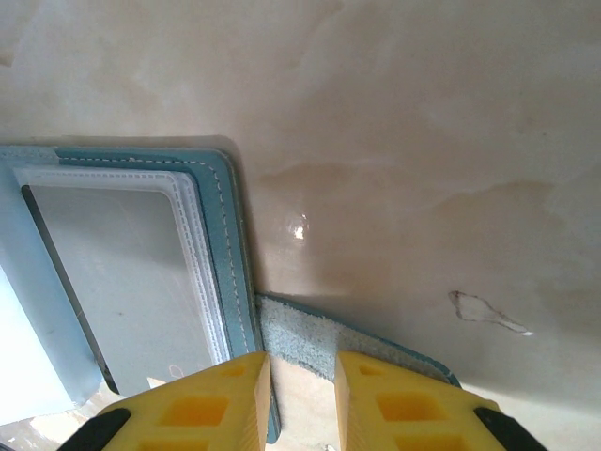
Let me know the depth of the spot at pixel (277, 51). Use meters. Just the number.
0.072
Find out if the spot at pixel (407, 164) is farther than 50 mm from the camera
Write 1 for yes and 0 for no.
1
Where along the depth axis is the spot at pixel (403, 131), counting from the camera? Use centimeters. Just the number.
7.0
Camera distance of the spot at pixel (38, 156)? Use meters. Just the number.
0.103
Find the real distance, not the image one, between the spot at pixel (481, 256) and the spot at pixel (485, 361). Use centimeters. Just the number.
2.8
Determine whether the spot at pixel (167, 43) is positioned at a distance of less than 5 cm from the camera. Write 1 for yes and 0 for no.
0
